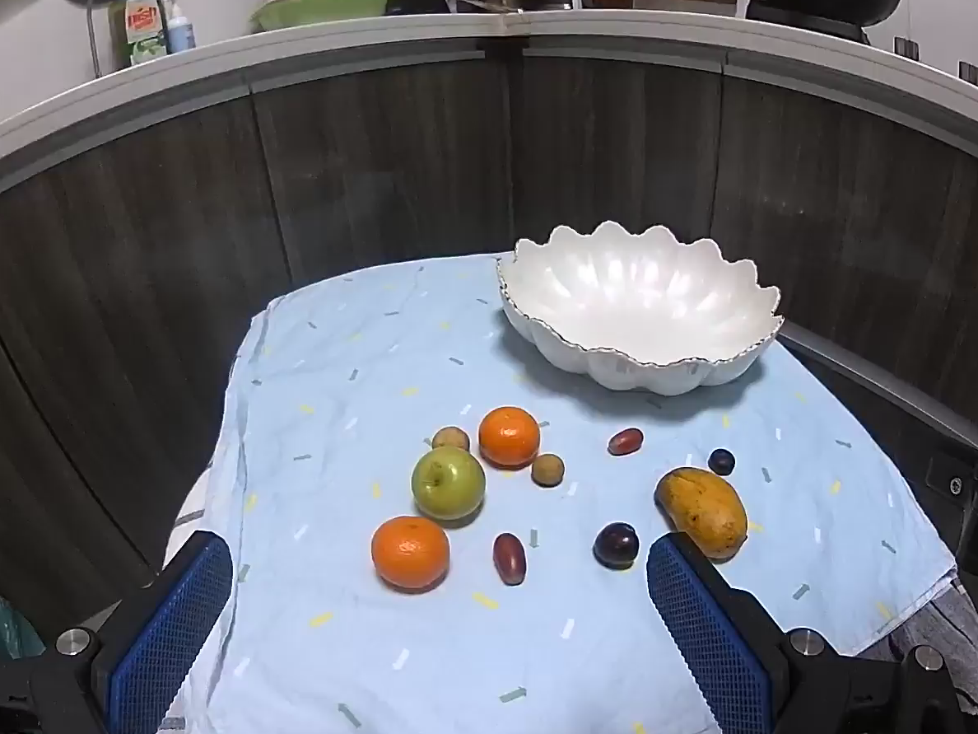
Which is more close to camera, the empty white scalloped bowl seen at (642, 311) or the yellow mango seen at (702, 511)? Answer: yellow mango
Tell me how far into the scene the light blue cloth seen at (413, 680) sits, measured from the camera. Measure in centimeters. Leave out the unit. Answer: 24.5
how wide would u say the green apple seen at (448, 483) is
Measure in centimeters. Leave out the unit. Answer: 4.8
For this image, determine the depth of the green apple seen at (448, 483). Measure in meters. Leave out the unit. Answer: 0.314
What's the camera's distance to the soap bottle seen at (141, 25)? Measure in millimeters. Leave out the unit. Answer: 646
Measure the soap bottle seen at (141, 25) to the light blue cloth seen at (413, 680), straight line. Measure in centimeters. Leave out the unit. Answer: 109.2
